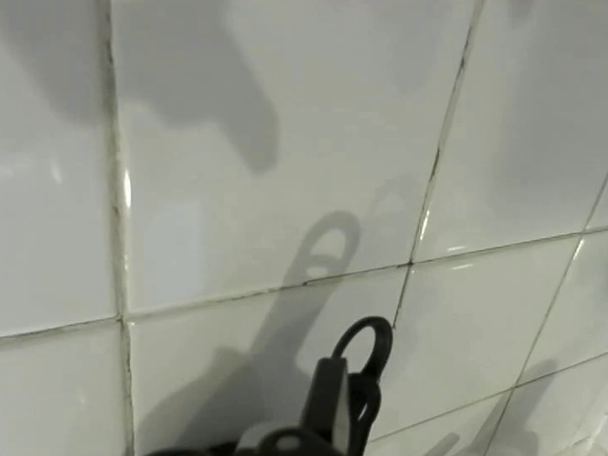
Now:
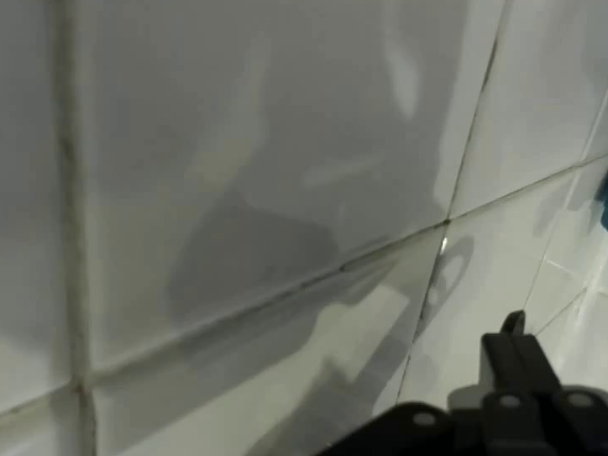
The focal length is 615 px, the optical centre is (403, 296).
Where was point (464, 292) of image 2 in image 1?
[444, 317]
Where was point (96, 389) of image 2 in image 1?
[130, 322]
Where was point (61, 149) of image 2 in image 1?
[112, 211]
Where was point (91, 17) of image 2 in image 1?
[127, 158]
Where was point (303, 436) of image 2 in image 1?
[282, 387]
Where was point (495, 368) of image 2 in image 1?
on the gripper
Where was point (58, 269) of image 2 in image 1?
[109, 262]
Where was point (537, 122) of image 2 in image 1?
[508, 199]
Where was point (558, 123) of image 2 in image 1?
[540, 200]
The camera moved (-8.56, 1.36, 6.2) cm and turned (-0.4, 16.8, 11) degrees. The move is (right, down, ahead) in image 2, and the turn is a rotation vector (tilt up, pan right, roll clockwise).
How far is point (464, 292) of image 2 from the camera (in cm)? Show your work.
Same point in image 1: (444, 317)
Lens distortion: small
Without the rotation = (444, 317) rotated by (0.4, -16.8, -11) degrees = (265, 322)
Parallax in x = 265 - 464 = -199 px
Pixels from centre = 265 - 403 = -138 px
Depth = (focal length · move right - pixels from centre · move ahead) / parallax = (615 · (-8.56) - (-138) · 6.2) / (-199) = (-5264.4 - (-855.6)) / (-199) = -4408.8 / (-199) = 22.2 cm
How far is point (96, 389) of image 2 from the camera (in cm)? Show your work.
Same point in image 1: (130, 322)
Lens distortion: small
Without the rotation = (130, 322) rotated by (0.4, -16.8, -11) degrees = (-112, 404)
Parallax in x = -112 - 96 = -208 px
Pixels from centre = -112 - 403 = -515 px
Depth = (focal length · move right - pixels from centre · move ahead) / parallax = (615 · (-8.56) - (-515) · 6.2) / (-208) = (-5264.4 - (-3193)) / (-208) = -2071.4 / (-208) = 10.0 cm
